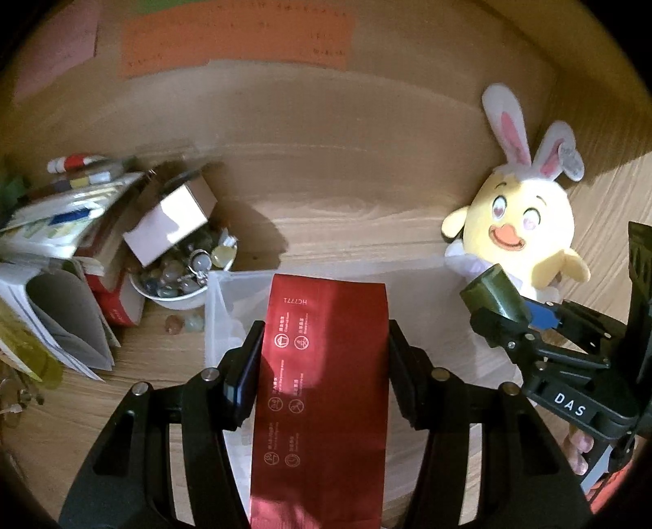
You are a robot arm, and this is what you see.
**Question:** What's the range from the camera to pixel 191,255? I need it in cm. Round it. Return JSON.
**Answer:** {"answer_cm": 19}

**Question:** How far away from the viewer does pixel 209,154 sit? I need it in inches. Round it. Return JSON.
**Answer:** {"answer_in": 8}

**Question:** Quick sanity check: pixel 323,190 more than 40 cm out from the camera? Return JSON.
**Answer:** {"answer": false}

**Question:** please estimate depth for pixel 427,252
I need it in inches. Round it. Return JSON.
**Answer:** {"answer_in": 14}

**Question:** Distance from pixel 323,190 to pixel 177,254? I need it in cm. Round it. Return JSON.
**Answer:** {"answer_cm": 16}

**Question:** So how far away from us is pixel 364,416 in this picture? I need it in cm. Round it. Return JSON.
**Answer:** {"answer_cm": 8}

